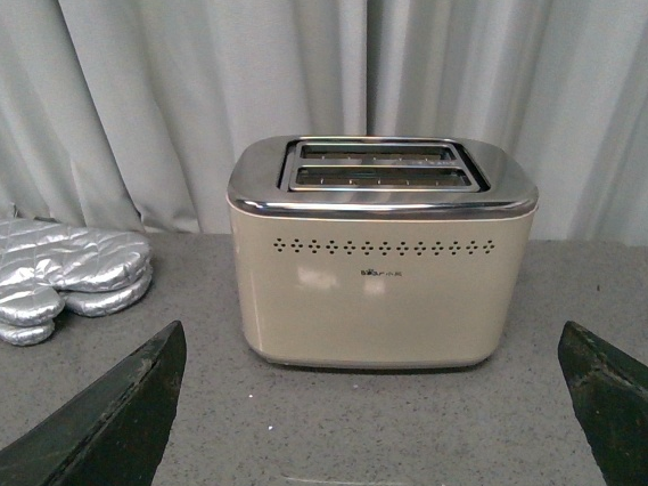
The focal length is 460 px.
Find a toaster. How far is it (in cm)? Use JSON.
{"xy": [383, 253], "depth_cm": 34.8}
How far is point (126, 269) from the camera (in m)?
0.497
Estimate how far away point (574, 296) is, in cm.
52.7
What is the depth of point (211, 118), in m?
0.586
